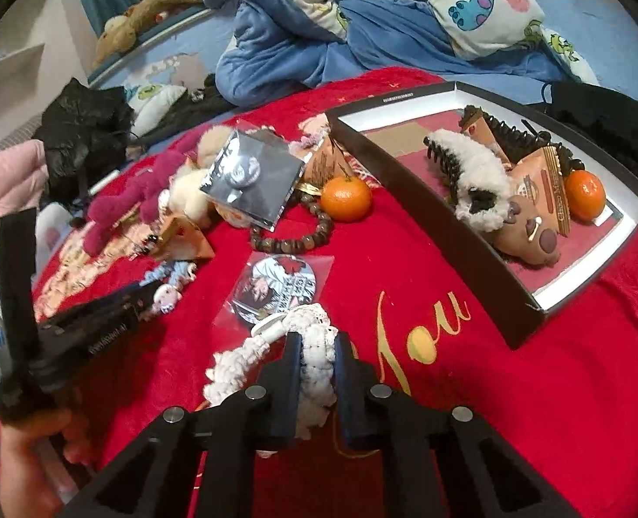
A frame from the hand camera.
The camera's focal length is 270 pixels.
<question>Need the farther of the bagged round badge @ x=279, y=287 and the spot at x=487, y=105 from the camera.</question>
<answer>the spot at x=487, y=105</answer>
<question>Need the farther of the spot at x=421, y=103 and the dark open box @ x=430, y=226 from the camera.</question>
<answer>the spot at x=421, y=103</answer>
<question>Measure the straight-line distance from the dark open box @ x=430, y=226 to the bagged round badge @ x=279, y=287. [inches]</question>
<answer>4.1 inches</answer>
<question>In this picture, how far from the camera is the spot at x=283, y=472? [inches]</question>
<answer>3.6 inches</answer>
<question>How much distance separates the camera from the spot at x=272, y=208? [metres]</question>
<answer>0.220 metres</answer>
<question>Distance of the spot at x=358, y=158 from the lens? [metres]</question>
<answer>0.253 metres</answer>
